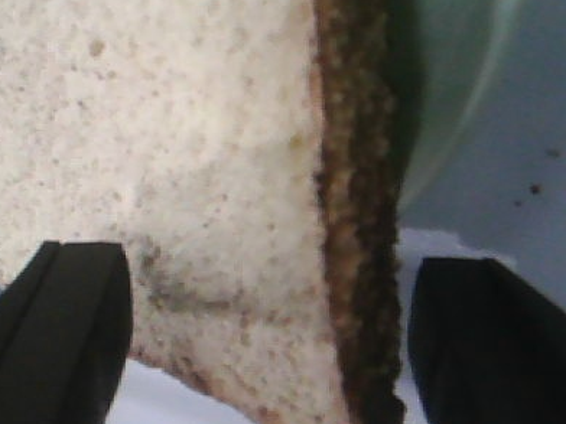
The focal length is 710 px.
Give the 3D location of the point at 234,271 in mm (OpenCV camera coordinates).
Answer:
(-7, 9, 111)

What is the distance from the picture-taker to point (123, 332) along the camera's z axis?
0.357 feet

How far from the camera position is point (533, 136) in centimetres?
10.8

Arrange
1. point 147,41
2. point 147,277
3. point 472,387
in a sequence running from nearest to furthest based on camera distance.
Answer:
point 472,387, point 147,41, point 147,277

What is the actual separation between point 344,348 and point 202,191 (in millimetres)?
31

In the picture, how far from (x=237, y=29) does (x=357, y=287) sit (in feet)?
0.127

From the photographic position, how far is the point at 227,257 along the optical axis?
0.111 m

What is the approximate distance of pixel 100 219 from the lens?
0.131 meters

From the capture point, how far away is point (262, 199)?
101 mm

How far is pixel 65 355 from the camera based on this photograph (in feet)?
0.279

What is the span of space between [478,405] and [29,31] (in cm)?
9.5

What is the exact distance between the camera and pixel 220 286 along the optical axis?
114mm

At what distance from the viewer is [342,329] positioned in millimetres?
100

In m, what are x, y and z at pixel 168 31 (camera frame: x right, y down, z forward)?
(-0.017, -0.027, 0.102)

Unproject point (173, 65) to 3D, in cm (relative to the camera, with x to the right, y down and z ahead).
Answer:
(-1.6, -2.2, 10.3)

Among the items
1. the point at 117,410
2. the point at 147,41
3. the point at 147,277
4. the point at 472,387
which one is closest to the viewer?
the point at 472,387

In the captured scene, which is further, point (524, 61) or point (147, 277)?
point (147, 277)

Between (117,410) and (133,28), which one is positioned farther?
(117,410)

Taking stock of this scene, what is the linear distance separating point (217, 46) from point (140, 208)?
0.119ft

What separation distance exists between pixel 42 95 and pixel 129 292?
4.2 cm

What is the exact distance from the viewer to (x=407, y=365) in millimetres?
152
